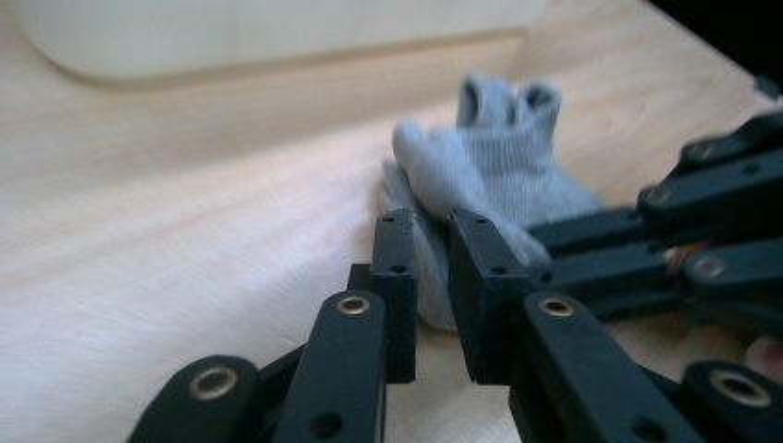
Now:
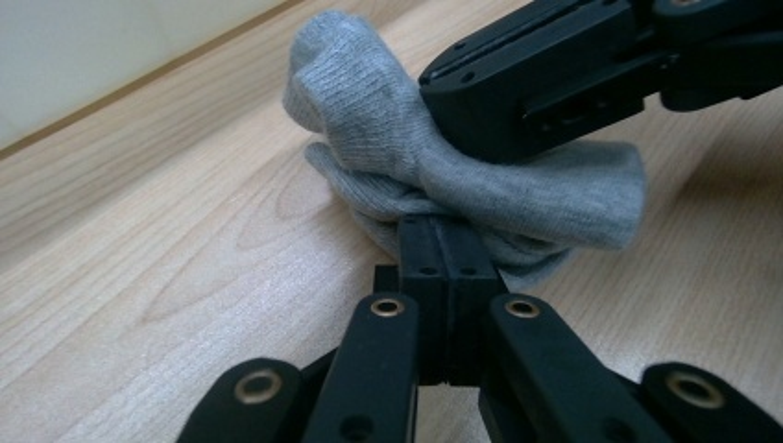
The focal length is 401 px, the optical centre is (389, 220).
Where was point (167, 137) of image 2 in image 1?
[339, 109]
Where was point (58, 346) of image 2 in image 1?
[259, 239]
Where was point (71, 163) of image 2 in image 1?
[262, 102]
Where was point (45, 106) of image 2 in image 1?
[260, 52]
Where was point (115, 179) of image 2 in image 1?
[299, 127]
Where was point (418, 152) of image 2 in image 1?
moved
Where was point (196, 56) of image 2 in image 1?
[361, 56]
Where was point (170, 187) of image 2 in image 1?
[344, 148]
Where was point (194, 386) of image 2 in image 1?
hidden
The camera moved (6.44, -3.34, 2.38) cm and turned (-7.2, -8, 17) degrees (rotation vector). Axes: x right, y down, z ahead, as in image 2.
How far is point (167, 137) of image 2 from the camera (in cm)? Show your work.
Match in image 1: (339, 109)
Lens distortion: small
Without the rotation = (339, 109) rotated by (7.2, 8, -17) degrees = (355, 67)
Parallax in x = 355 - 167 = 188 px
Pixels from centre = 355 - 389 = -34 px
Depth = (focal length * move right - pixels from centre * move ahead) / parallax = (401 * 6.44 - (-34) * 2.38) / 188 = (2582.44 - (-80.92)) / 188 = 2663.36 / 188 = 14.2 cm
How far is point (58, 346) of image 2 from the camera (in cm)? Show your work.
Match in image 1: (259, 239)
Lens distortion: small
Without the rotation = (259, 239) rotated by (7.2, 8, -17) degrees = (322, 217)
Parallax in x = 322 - 58 = 264 px
Pixels from centre = 322 - 389 = -67 px
Depth = (focal length * move right - pixels from centre * move ahead) / parallax = (401 * 6.44 - (-67) * 2.38) / 264 = (2582.44 - (-159.46)) / 264 = 2741.9 / 264 = 10.4 cm
